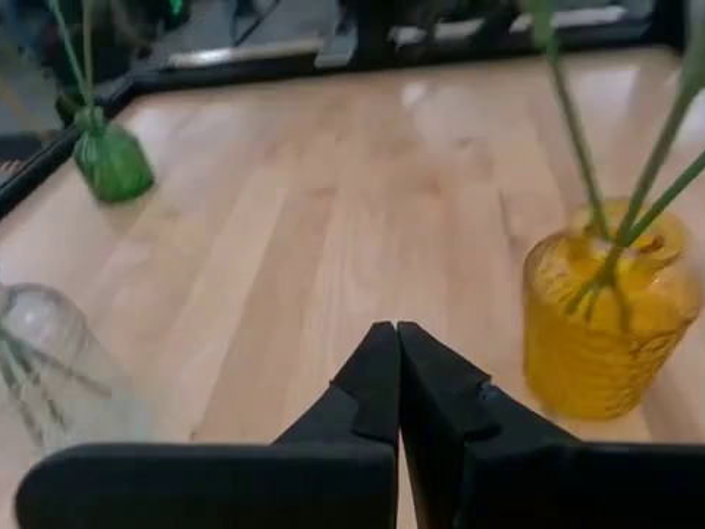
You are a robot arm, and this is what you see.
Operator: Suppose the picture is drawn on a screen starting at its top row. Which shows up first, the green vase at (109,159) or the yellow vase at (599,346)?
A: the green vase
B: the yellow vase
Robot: A
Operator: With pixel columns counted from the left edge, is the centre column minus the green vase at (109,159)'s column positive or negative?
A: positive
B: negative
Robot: A
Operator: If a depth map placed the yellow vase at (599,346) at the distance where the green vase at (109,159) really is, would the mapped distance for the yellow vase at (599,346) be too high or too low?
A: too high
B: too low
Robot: A
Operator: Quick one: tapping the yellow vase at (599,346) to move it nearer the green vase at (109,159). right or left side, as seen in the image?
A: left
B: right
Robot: B
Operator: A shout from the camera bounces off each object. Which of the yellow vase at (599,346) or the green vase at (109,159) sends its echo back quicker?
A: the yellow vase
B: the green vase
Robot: A
